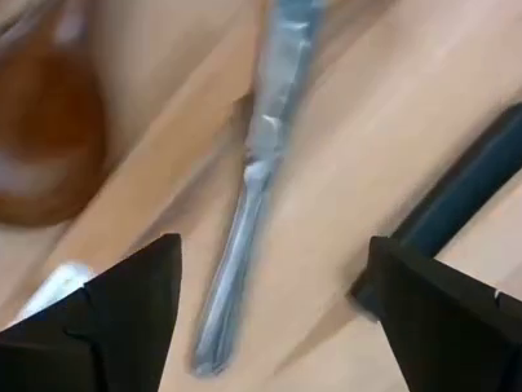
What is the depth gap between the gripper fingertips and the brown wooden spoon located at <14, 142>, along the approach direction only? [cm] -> 3.8
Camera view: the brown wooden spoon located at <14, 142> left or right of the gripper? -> left
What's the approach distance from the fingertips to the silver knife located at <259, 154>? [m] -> 0.071
